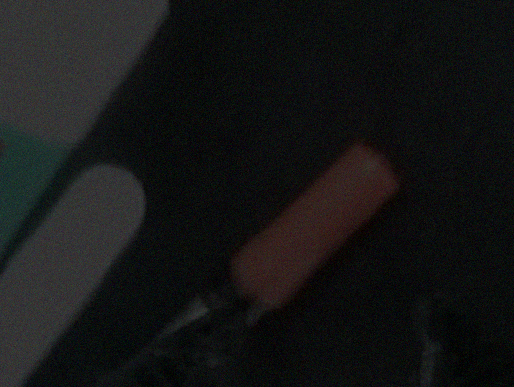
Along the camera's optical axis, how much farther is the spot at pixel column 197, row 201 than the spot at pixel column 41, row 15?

About 2.0 cm further away.

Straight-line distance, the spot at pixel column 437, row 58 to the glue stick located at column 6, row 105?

~5.7 cm

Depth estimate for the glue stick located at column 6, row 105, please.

10.8 cm, roughly.

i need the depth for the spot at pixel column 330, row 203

That's 12.0 cm.

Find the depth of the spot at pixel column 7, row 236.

It's about 12.0 cm away.

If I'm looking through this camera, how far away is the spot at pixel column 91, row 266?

12.2 cm.

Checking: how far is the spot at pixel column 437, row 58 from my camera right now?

Somewhere near 11.6 cm.

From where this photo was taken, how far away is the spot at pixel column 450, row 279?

Somewhere near 12.5 cm.

